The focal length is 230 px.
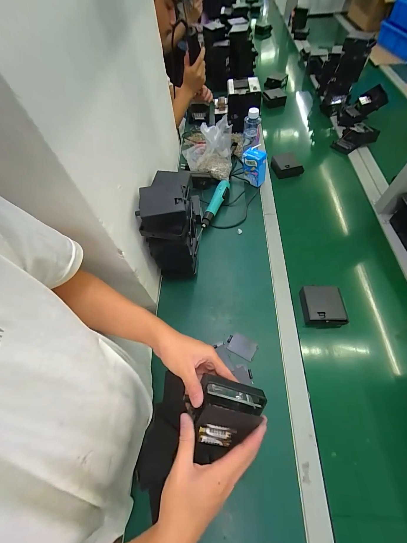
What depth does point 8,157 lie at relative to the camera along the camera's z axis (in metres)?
0.25

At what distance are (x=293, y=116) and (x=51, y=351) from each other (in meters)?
1.39

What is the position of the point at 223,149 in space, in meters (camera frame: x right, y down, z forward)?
(0.070, -0.428, 0.788)

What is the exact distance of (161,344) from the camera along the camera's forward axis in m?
0.36

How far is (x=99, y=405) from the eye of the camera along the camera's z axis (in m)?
0.30

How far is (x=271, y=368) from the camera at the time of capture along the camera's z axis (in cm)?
54.8

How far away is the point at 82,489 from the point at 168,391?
240 mm

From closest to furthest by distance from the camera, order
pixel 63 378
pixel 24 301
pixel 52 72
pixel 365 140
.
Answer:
pixel 24 301 < pixel 63 378 < pixel 52 72 < pixel 365 140

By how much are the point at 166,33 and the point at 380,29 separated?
67.59 inches

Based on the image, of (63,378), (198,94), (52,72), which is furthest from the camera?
(198,94)

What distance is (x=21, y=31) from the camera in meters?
0.41

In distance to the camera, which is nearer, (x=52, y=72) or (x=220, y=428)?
(x=220, y=428)

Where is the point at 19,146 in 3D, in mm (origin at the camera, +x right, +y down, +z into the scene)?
(-192, -131, 243)

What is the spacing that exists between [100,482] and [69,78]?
27.13 inches

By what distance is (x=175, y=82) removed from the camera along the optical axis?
1.14 meters

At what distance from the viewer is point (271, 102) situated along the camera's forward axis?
3.627 feet

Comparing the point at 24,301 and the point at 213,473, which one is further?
the point at 213,473

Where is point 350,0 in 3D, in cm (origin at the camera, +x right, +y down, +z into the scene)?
(115.7, -213.5, 169.5)

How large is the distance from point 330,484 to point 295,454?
65 mm

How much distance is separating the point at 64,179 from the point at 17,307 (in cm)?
15.3

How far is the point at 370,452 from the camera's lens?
44.4cm

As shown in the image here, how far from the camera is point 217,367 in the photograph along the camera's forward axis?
1.190 feet

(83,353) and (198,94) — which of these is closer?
(83,353)
